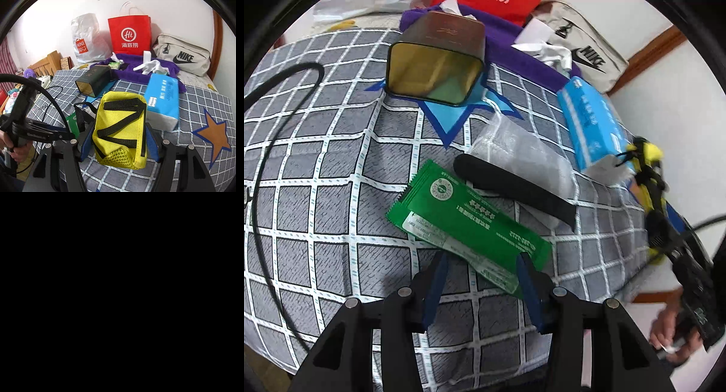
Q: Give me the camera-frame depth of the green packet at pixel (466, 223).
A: approx. 0.131 meters
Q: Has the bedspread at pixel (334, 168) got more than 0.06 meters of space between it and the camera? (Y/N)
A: Y
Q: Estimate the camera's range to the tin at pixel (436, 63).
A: approx. 0.110 meters
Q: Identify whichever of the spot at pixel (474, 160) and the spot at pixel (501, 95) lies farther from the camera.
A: the spot at pixel (501, 95)
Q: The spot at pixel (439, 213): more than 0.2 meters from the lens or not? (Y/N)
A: N
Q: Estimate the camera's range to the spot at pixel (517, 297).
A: approx. 0.135 meters
